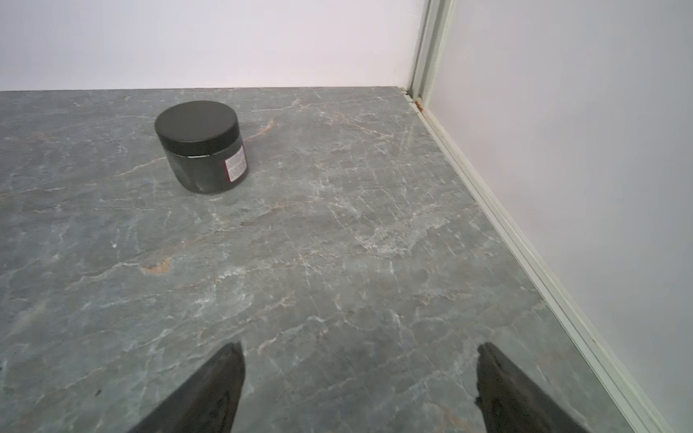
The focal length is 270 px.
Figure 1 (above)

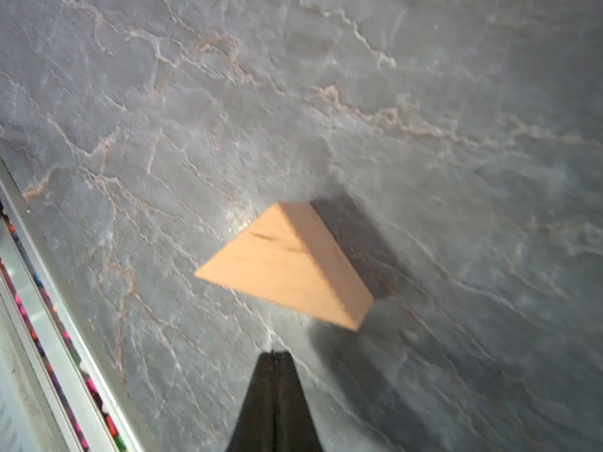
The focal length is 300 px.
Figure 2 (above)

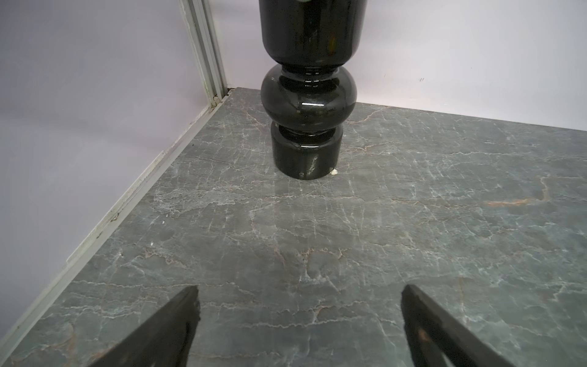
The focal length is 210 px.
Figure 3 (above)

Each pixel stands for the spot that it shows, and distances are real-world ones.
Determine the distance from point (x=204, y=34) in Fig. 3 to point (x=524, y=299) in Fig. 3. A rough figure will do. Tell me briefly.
Roughly 54 cm in a straight line.

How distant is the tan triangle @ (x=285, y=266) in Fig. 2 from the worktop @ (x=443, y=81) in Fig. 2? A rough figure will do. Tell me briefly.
Roughly 8 cm.

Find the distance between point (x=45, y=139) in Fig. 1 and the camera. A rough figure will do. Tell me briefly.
Somewhere near 32 cm.

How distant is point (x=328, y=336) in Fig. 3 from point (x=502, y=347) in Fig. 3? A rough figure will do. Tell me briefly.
About 13 cm, straight-line.

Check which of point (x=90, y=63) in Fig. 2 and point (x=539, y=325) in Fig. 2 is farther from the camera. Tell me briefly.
point (x=90, y=63) in Fig. 2

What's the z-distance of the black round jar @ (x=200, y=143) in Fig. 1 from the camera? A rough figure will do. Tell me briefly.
24 cm or so.

